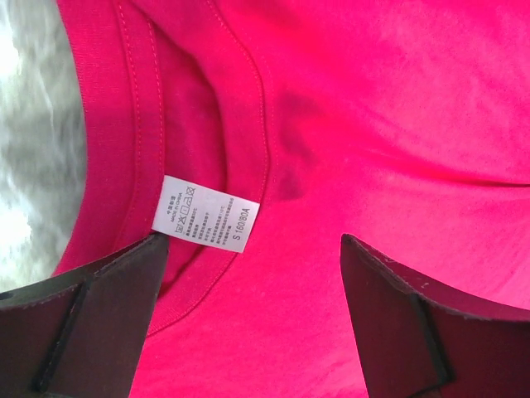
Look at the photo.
the red cloth at [370, 120] depth (from camera) = 0.17 metres
